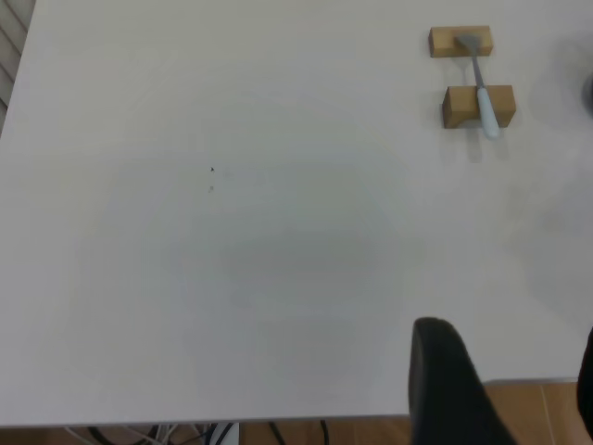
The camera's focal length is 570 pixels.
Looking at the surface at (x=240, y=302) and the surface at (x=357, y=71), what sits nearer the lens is the surface at (x=240, y=302).
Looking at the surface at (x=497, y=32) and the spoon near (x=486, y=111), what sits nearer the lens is the spoon near (x=486, y=111).
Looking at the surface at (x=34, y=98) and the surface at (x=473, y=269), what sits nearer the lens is the surface at (x=473, y=269).
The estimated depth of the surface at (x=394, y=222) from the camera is 52.0 cm.
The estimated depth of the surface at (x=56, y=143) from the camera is 57.0 cm.
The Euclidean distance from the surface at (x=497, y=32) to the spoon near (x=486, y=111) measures 14.1 cm.
